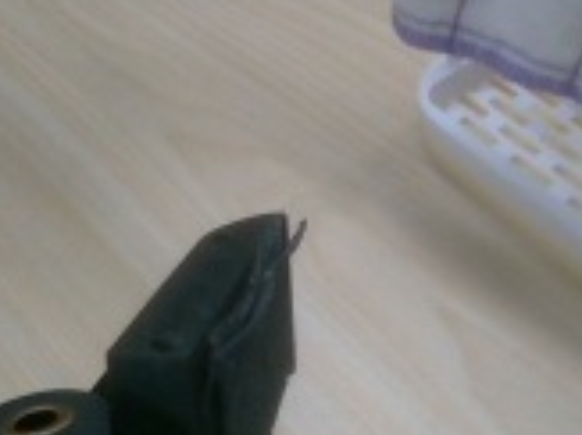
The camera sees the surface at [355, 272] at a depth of 30.0 centimetres.
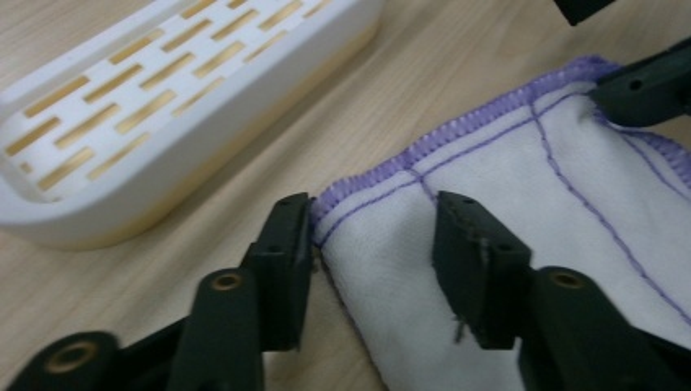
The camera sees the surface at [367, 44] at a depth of 14.9 centimetres.
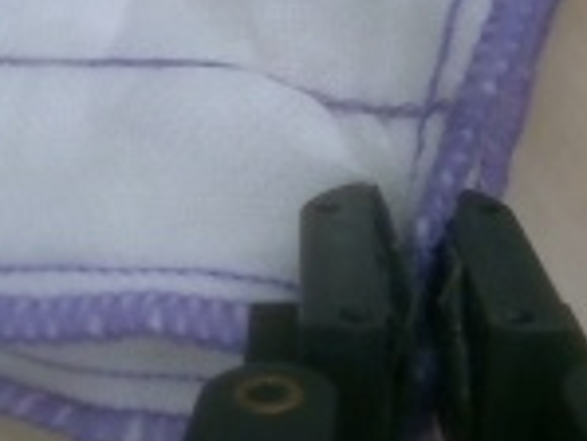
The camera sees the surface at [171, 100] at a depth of 11.4 centimetres.
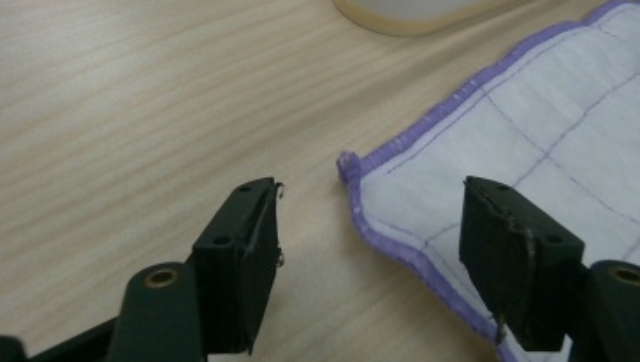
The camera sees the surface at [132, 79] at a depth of 16.0 centimetres.
